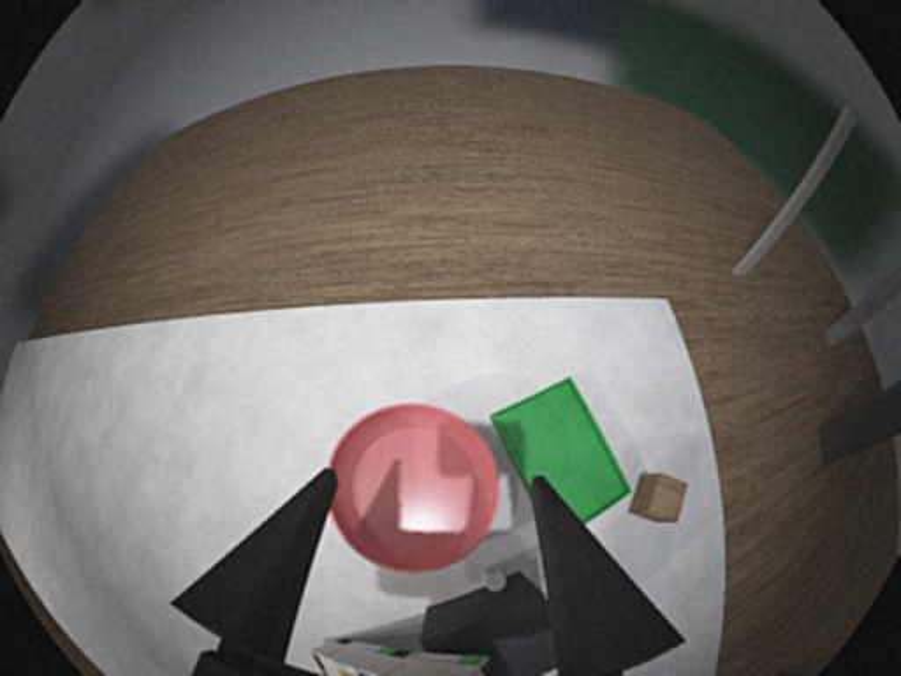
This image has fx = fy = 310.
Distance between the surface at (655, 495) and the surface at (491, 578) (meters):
0.149
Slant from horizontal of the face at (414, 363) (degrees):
0
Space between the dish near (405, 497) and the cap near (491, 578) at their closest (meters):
0.026
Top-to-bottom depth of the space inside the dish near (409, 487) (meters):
0.033
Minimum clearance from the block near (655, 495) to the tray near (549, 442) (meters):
0.009
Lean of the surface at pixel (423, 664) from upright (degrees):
0
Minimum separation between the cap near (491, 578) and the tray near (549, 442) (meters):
0.050
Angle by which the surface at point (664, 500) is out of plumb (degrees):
89
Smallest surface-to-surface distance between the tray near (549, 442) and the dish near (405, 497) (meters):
0.021
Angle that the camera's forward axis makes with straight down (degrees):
29
